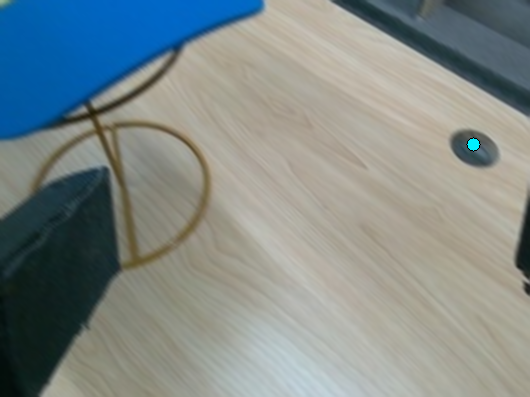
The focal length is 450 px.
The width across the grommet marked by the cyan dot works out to 47 mm.
